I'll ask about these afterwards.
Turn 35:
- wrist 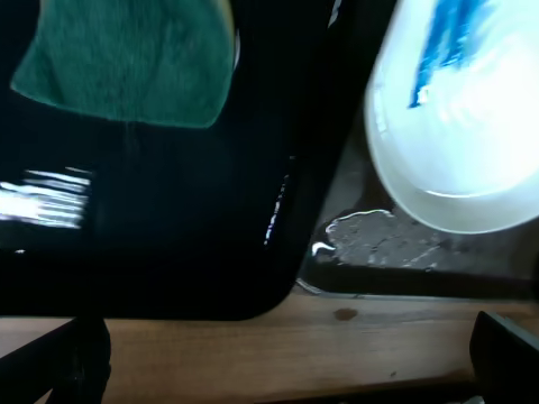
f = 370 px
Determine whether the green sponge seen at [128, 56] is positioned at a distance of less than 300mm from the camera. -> Yes.
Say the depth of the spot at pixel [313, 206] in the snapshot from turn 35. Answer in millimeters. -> Depth: 192mm.
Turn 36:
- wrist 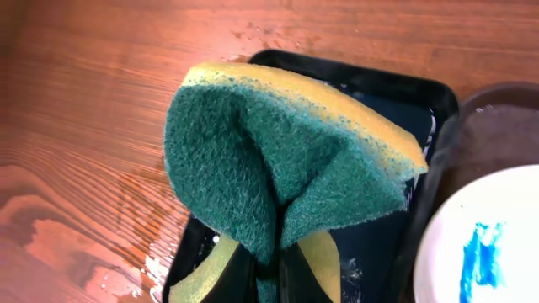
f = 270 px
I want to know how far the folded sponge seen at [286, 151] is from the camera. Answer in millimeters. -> The depth is 74mm.
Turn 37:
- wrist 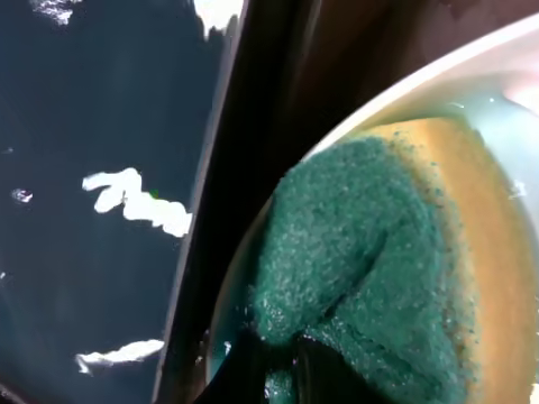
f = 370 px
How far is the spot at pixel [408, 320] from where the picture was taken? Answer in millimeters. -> The depth is 79mm.
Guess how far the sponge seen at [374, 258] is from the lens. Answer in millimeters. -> About 83mm.
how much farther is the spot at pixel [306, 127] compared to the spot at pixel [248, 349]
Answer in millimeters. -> Roughly 25mm farther from the camera.
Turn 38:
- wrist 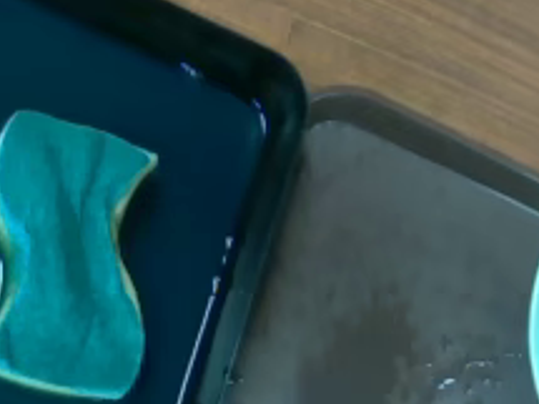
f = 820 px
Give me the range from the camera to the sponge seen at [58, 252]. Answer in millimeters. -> 330mm or so.
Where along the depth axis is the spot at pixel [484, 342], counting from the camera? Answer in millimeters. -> Somewhere near 439mm.
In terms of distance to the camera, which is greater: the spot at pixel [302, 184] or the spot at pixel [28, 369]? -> The spot at pixel [302, 184] is farther.
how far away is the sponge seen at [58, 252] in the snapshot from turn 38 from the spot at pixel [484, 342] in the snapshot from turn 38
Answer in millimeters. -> Around 235mm, point to point.
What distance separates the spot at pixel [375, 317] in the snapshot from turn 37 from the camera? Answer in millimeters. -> 81mm from the camera.
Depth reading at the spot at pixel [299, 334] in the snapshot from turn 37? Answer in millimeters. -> The spot at pixel [299, 334] in the snapshot from turn 37 sits about 82mm away.
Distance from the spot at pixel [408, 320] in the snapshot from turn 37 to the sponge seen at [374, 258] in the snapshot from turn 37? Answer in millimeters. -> Roughly 15mm in a straight line.
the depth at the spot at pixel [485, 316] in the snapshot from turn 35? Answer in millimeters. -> Its depth is about 87mm.
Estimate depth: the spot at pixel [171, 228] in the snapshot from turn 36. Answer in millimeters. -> 307mm.
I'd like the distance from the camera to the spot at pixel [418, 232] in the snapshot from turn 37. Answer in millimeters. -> I'd estimate 79mm.
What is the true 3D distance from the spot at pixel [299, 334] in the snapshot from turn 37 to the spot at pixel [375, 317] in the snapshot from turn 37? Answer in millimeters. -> About 18mm, straight-line.
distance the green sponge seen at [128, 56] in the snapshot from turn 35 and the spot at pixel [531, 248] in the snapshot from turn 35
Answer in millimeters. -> About 287mm, straight-line.
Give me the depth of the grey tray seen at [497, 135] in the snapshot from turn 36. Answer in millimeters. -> The camera is 224mm from the grey tray seen at [497, 135] in the snapshot from turn 36.
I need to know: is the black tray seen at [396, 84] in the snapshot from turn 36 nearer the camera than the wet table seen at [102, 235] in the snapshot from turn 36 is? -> Yes.
